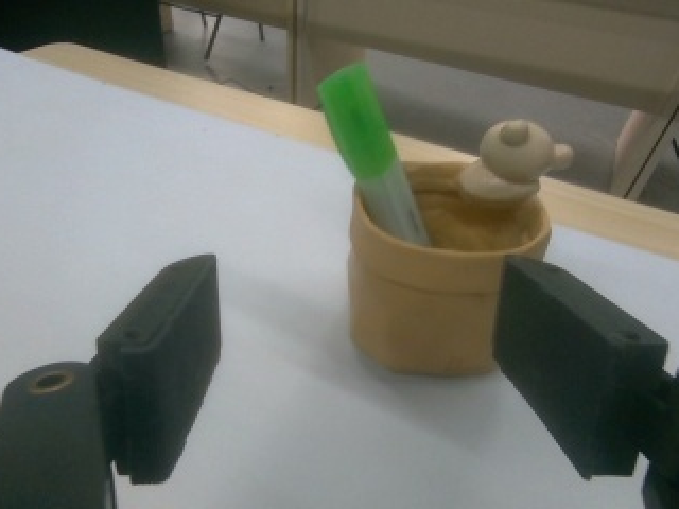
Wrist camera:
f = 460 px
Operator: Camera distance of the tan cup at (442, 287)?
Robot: 17.2 cm.
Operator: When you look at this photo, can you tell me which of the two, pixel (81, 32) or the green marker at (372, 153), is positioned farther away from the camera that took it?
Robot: Pixel (81, 32).
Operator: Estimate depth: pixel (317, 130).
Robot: 42.7 cm.
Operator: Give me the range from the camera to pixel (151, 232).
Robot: 27.8 cm.
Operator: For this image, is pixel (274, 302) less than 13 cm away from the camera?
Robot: No.
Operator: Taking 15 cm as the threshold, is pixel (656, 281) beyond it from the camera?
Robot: Yes.
